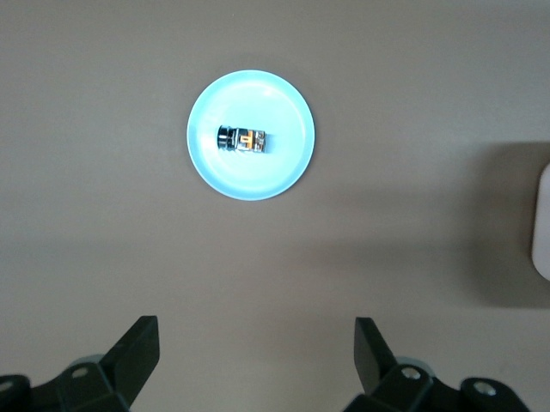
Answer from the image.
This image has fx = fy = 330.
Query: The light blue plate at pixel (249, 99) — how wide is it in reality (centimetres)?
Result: 18.4 cm, roughly.
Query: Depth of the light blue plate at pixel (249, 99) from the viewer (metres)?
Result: Its depth is about 0.487 m.
